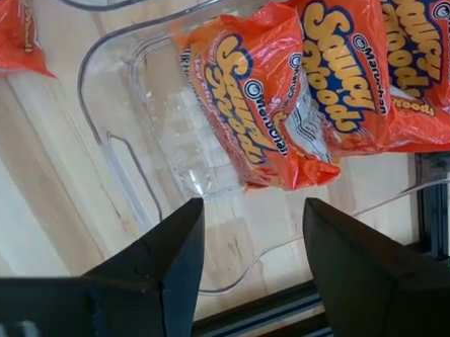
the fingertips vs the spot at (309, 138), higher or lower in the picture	lower
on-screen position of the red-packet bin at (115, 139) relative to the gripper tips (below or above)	above
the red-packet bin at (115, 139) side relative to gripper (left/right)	left
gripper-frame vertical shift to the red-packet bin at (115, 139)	down 1.1 inches
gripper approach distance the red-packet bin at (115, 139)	6.5 inches
